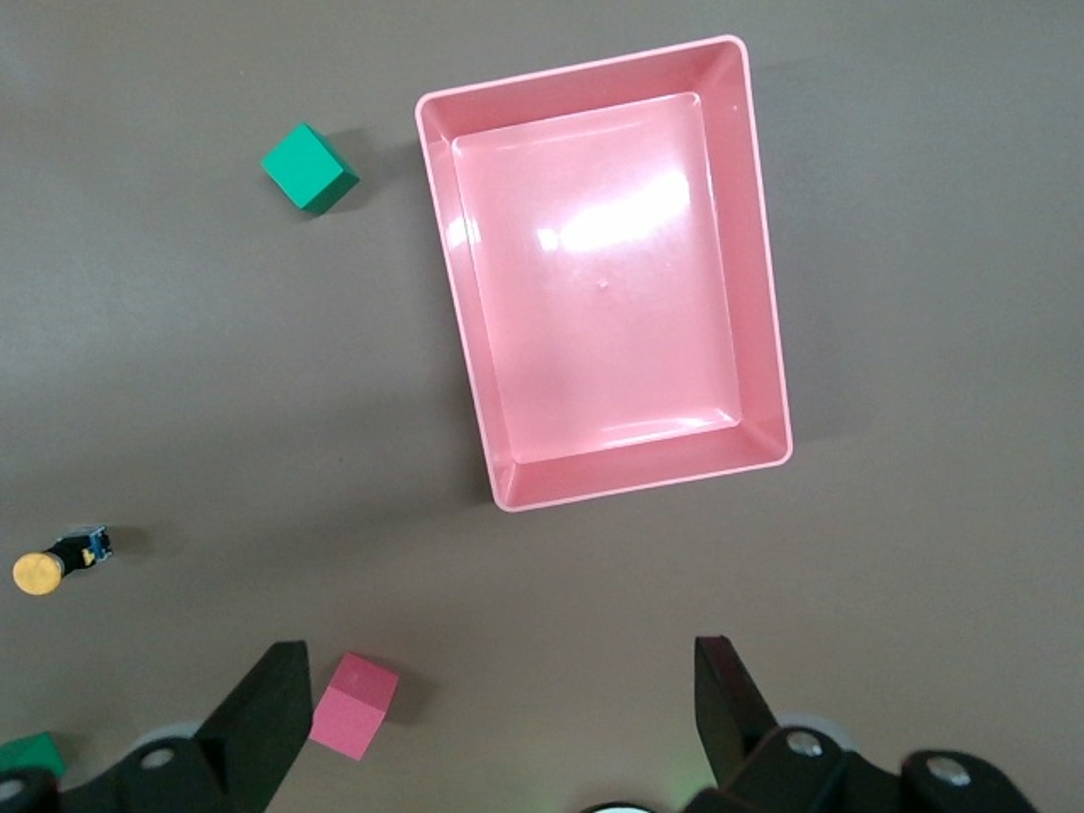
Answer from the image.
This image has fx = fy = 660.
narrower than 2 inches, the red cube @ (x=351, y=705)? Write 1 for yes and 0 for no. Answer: 0
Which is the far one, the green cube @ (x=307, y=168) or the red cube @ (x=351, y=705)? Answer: The red cube.
